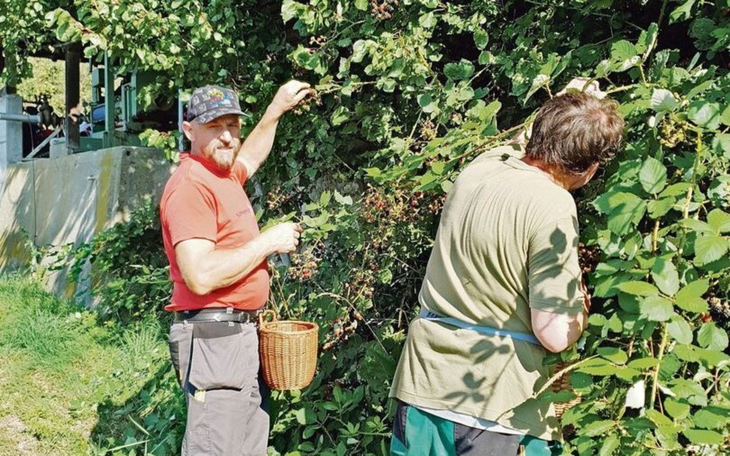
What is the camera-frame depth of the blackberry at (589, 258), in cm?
222.9
